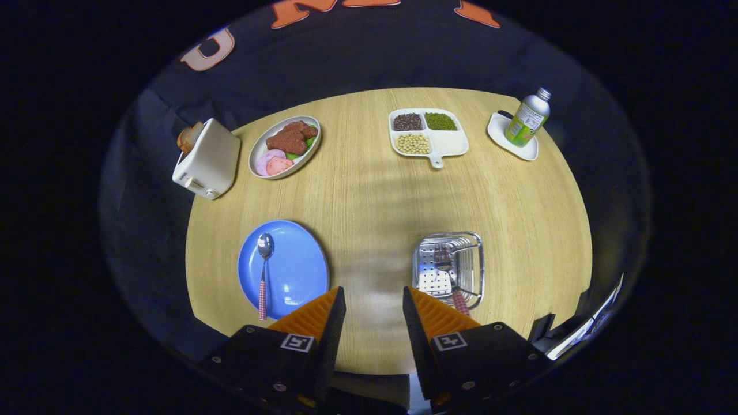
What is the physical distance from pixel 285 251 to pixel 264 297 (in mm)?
110

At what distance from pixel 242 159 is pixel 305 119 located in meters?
0.23

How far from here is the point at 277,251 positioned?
0.32m

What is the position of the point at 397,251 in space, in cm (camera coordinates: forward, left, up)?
(29.2, -3.7, -6.5)

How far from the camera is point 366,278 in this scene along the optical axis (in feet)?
0.94

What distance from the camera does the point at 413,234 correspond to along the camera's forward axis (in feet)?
0.97

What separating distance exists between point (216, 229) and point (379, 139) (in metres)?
0.48

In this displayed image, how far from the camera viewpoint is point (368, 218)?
1.041 feet

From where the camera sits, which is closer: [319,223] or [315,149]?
[319,223]

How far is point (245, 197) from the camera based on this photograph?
15.12 inches

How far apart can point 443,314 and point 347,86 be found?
0.64 meters

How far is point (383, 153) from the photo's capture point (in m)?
0.35

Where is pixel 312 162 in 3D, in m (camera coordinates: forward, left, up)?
(0.378, 0.133, 0.131)

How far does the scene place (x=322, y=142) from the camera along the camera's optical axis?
0.39 meters

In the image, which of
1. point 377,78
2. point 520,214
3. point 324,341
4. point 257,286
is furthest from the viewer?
point 377,78

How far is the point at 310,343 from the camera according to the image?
62mm

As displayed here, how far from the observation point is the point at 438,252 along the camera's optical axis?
0.27m

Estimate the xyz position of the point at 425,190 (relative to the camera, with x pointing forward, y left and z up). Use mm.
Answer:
(314, -88, 49)

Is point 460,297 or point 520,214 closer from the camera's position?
point 460,297

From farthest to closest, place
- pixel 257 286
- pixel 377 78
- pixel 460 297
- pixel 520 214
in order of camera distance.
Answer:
pixel 377 78 > pixel 257 286 > pixel 520 214 > pixel 460 297

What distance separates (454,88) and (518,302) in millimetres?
648

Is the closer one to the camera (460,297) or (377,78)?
(460,297)

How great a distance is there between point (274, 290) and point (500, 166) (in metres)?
0.51
